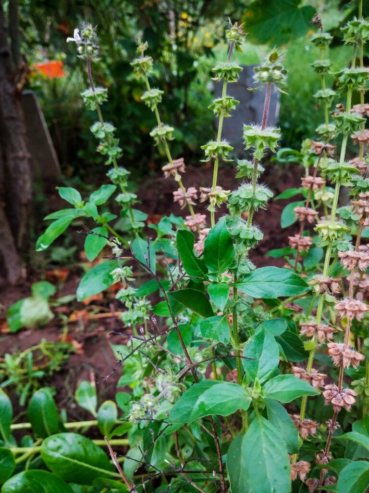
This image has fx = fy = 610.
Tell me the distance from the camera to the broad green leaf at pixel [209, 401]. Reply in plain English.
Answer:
About 31.1 centimeters.
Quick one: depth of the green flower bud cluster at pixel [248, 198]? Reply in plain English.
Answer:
The depth is 34.1 centimeters.
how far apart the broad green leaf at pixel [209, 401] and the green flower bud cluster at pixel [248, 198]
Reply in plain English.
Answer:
About 11.3 centimeters, straight-line.
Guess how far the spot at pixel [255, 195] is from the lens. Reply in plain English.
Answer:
It's roughly 34.0 centimeters from the lens.
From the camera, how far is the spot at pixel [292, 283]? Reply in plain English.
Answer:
I'd say 34.2 centimeters.
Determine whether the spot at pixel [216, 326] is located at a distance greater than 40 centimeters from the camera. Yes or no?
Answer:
No.
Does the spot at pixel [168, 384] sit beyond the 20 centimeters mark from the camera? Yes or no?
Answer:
Yes.
